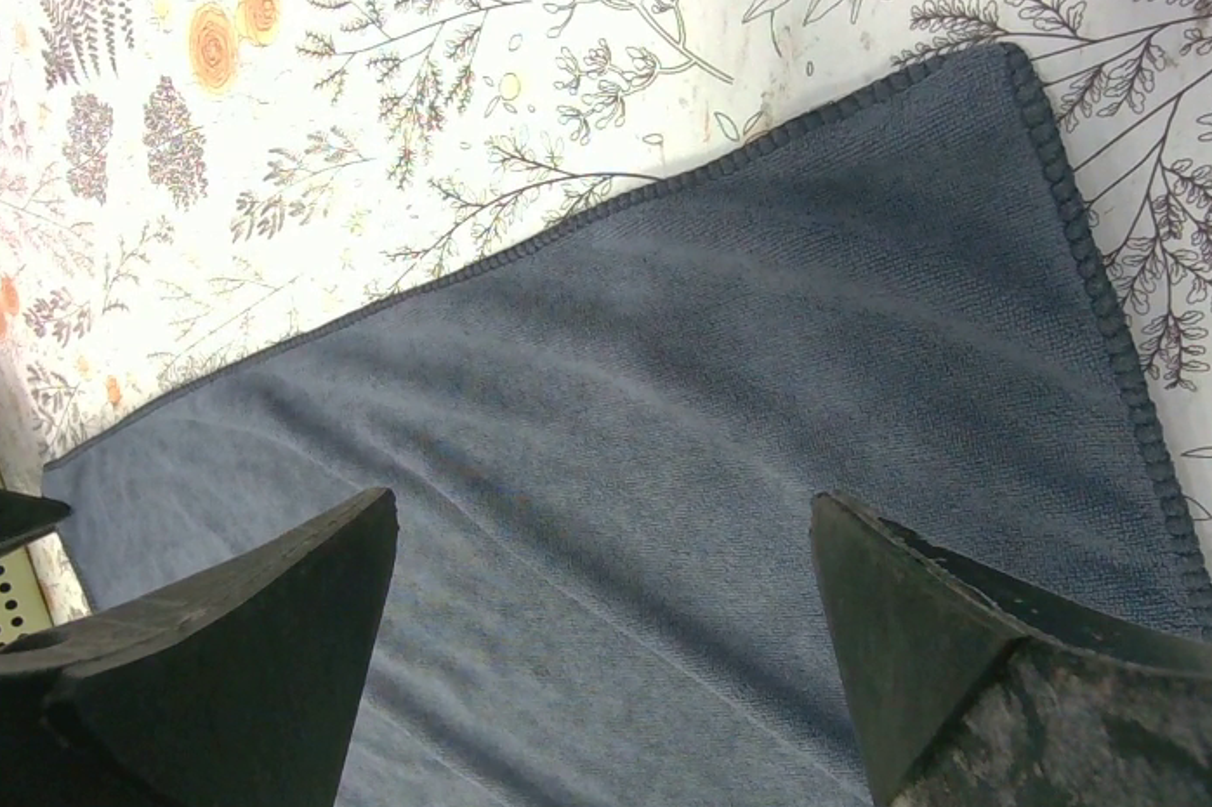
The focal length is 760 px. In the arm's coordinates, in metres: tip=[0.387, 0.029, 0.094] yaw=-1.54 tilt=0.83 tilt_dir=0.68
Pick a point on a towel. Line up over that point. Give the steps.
Towel: pixel (697, 368)
Going straight down, the gripper lands at: (777, 403)
Gap right in the image ≈ -0.027 m
Gap up in the image ≈ 0.008 m
Image right, in the arm's axes = (cos(yaw), sin(yaw)) = (cos(-1.54), sin(-1.54)) = (0.031, -1.000)
Image up, in the arm's axes = (-sin(yaw), cos(yaw)) = (1.000, 0.031)
Move = gap right × image right + gap up × image up = -0.027 × (0.031, -1.000) + 0.008 × (1.000, 0.031) = (0.007, 0.027) m
Goal = tip + move = (0.387, 0.029) + (0.007, 0.027) = (0.394, 0.056) m
Distance to move = √(0.007² + 0.027²) = 0.028 m
Lined up to begin with (within 0.02 m)? 0.028 ≥ 0.02, so no
